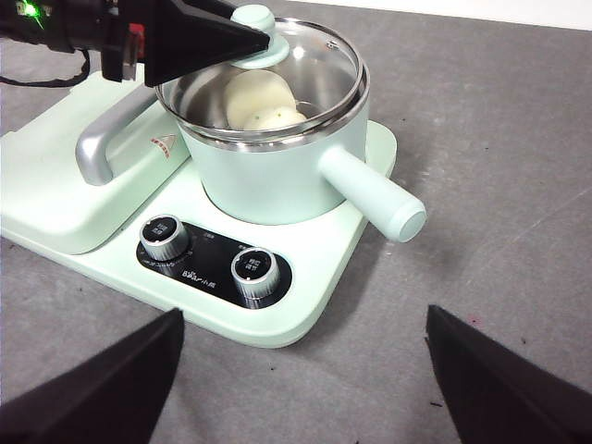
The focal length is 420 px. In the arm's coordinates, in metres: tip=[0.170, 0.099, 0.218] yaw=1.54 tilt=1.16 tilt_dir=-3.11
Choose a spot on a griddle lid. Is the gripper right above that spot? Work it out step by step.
Griddle lid: at (55, 184)
Where the gripper would land: below the image
Error right in the image ≈ -0.224 m
Error up in the image ≈ 0.205 m
Image right, in the arm's axes = (cos(yaw), sin(yaw)) = (cos(1.54), sin(1.54)) = (0.031, 1.000)
Image up, in the arm's axes = (-sin(yaw), cos(yaw)) = (-1.000, 0.031)
Move = error right × image right + error up × image up = -0.224 × (0.031, 1.000) + 0.205 × (-1.000, 0.031) = (-0.212, -0.218) m
Goal = tip + move = (0.170, 0.099) + (-0.212, -0.218) = (-0.042, -0.119) m
Length of the move = √((-0.212)² + (-0.218)²) = 0.304 m
Lined up (within 0.02 m)? 0.304 ≥ 0.02, so no
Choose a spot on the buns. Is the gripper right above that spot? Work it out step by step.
Buns: at (259, 104)
Where the gripper would land: below the image
Error right in the image ≈ -0.048 m
Error up in the image ≈ 0.257 m
Image right, in the arm's axes = (cos(yaw), sin(yaw)) = (cos(1.54), sin(1.54)) = (0.031, 1.000)
Image up, in the arm's axes = (-sin(yaw), cos(yaw)) = (-1.000, 0.031)
Move = error right × image right + error up × image up = -0.048 × (0.031, 1.000) + 0.257 × (-1.000, 0.031) = (-0.258, -0.040) m
Goal = tip + move = (0.170, 0.099) + (-0.258, -0.040) = (-0.088, 0.059) m
Length of the move = √((-0.258)² + (-0.040)²) = 0.261 m
Lined up (within 0.02 m)? 0.261 ≥ 0.02, so no
